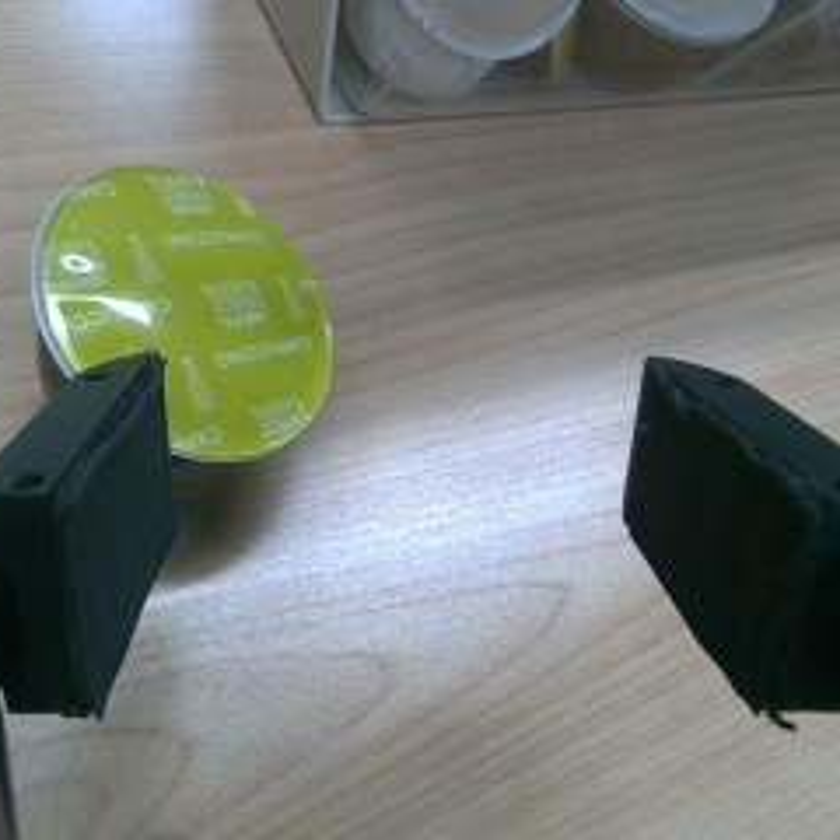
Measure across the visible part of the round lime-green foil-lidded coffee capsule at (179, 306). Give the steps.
True span ≈ 5.3 cm
Opposite edges: (45, 216), (320, 402)
Span in pixels = √((320 - 45)² + (402 - 216)²) = 332 px
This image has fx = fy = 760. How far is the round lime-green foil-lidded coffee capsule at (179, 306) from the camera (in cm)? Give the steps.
Depth = focal length · true span / span in pixels = 760 · 5.3 / 332 = 12.1 cm
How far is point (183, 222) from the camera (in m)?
0.129
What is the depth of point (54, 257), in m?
0.113
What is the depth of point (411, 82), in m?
0.199
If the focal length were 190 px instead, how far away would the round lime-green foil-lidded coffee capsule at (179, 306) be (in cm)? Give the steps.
Depth = focal length · true span / span in pixels = 190 · 5.3 / 332 = 3.0 cm
